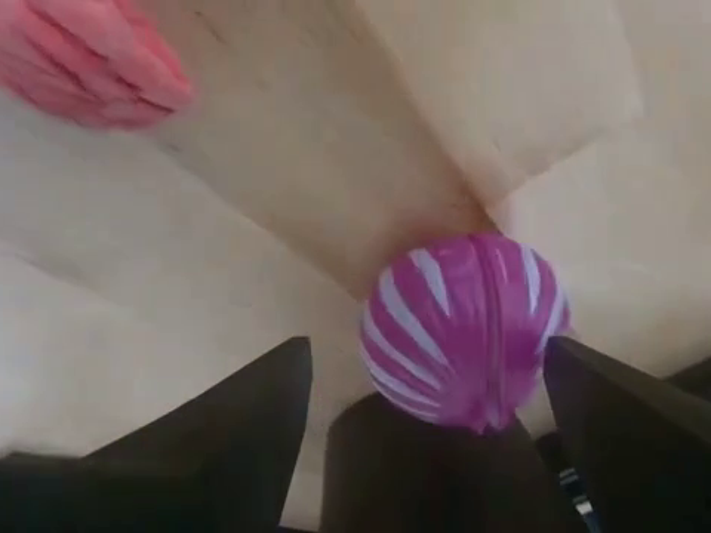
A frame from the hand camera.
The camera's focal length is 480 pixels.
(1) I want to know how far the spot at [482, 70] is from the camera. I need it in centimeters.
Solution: 10.3
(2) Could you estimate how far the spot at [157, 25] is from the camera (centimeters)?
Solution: 8.8
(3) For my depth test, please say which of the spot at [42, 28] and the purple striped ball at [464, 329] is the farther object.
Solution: purple striped ball at [464, 329]
